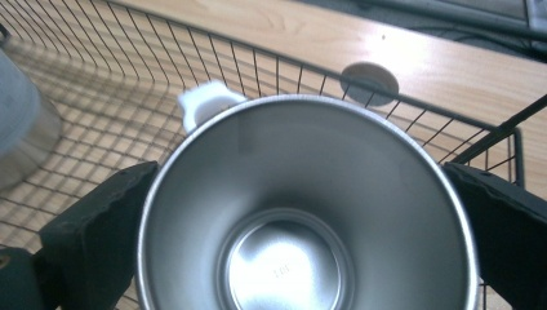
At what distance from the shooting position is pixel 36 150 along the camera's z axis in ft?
0.60

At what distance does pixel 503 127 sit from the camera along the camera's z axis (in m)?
0.12

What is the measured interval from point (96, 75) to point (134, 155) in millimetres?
93

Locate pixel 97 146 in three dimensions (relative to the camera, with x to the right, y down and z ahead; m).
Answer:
(-0.126, -0.006, 0.200)

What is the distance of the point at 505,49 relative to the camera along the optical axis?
4.087ft

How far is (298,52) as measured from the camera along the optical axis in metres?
0.26

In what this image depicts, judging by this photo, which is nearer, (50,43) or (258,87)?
(258,87)

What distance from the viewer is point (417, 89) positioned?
237 millimetres

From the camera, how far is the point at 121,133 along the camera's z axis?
206mm

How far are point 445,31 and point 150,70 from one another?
4.843ft

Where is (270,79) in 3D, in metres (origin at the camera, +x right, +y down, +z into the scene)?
(-0.002, -0.064, 0.241)

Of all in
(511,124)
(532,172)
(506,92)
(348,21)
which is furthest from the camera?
(348,21)

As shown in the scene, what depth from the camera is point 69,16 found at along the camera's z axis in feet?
0.90

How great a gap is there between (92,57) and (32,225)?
143 millimetres

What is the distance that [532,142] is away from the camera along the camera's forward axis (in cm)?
21.2

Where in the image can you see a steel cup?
(290, 257)

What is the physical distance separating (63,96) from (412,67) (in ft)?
0.97

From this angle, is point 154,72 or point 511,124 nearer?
point 511,124

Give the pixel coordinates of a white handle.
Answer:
[207,102]
